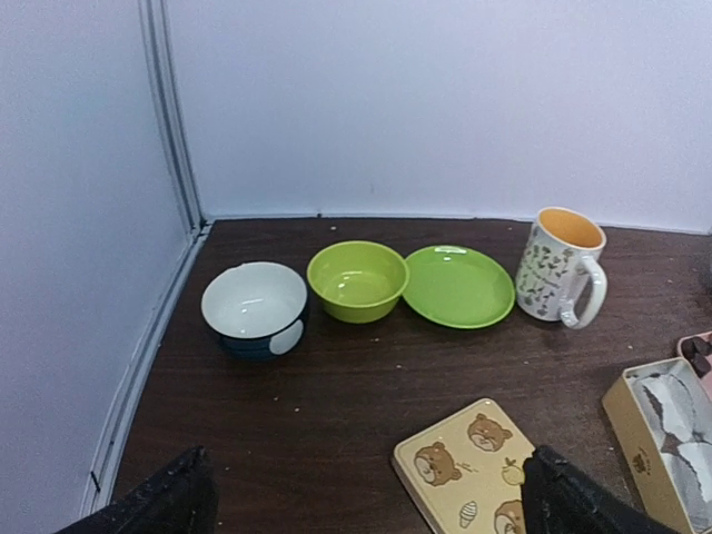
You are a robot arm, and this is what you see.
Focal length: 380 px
### What's the fingertip-to-target distance if the target is the tan bear-printed lid?
a) 0.113 meters
b) 0.235 meters
c) 0.489 meters
b

### What's the fingertip-to-target distance if the target is the green bowl @ (357,277)?
a) 0.750 meters
b) 2.976 meters
c) 0.377 meters
d) 1.494 meters
c

